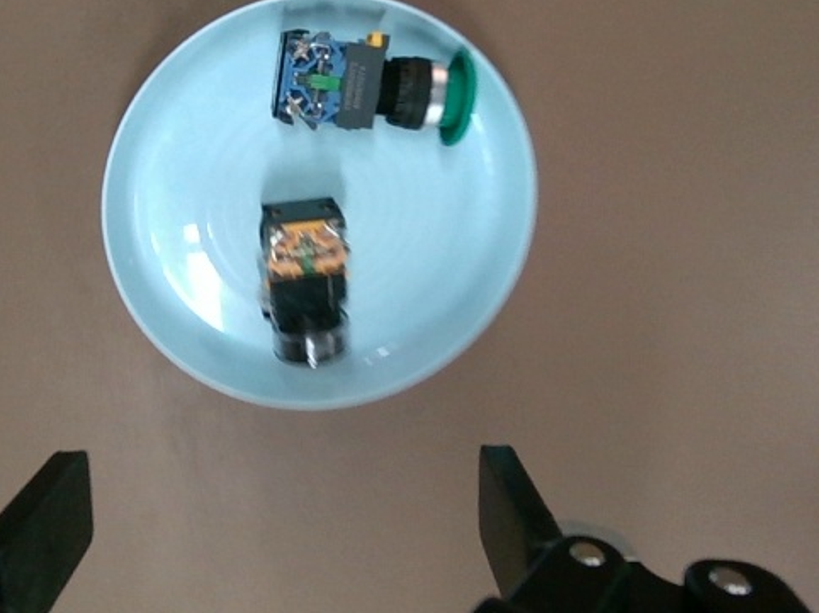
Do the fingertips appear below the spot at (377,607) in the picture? no
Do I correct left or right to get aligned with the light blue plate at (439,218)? right
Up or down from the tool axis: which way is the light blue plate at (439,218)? up
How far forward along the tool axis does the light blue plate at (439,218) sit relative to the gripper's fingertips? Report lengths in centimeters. 14.8 cm
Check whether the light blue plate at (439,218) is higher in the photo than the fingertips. yes
